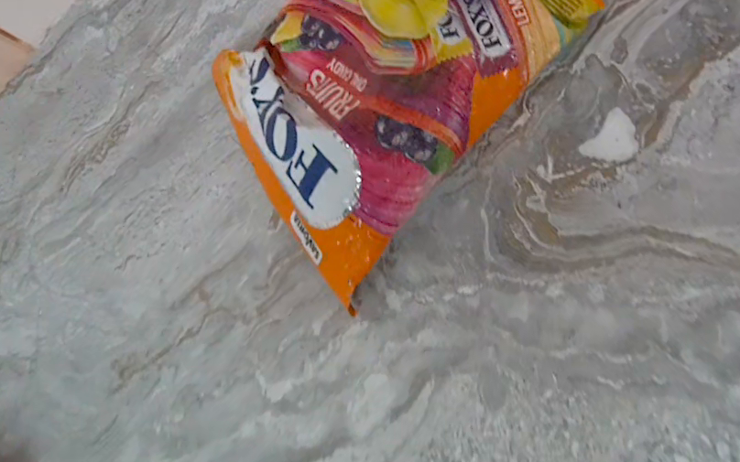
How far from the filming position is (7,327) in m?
0.362

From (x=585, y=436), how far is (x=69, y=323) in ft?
0.847

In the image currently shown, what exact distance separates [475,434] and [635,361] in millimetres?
61

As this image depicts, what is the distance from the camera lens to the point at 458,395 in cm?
22.9

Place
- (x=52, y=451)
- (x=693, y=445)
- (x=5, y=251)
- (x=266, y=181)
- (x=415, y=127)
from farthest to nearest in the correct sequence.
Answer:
(x=5, y=251) → (x=52, y=451) → (x=266, y=181) → (x=415, y=127) → (x=693, y=445)

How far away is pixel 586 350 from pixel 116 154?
0.264m

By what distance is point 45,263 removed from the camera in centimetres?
35.9

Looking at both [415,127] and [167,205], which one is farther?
[167,205]

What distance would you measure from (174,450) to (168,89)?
6.68 inches

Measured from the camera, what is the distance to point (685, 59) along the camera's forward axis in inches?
8.31

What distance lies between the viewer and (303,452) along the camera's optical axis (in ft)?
0.843

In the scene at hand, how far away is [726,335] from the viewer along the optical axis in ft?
0.612

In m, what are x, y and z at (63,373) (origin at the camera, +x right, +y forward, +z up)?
(-0.144, 0.333, -0.063)

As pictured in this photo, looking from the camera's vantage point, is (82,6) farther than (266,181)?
Yes

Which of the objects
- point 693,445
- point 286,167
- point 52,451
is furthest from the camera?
point 52,451

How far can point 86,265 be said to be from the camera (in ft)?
1.124

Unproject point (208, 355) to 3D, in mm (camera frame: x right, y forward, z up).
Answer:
(-68, 291, -50)

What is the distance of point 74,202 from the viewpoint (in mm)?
360

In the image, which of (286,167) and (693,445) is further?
(286,167)

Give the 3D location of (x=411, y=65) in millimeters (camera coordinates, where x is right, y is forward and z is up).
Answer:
(17, 232, 60)

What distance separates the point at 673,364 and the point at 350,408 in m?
0.122

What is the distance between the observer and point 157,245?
12.65 inches

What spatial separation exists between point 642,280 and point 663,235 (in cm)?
1.7
